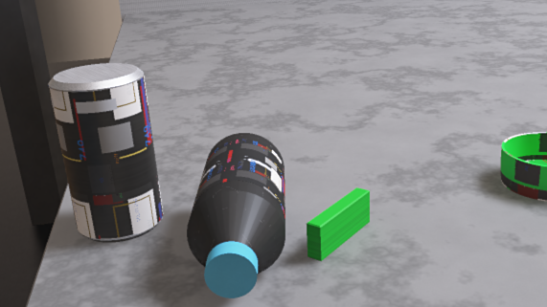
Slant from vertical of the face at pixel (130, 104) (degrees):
0
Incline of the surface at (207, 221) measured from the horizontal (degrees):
50
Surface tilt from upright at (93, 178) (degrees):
0
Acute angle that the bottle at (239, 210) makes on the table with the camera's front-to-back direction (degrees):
2
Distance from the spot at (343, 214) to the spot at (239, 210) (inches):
4
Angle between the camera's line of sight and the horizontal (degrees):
21
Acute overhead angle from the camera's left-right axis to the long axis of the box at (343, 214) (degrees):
53
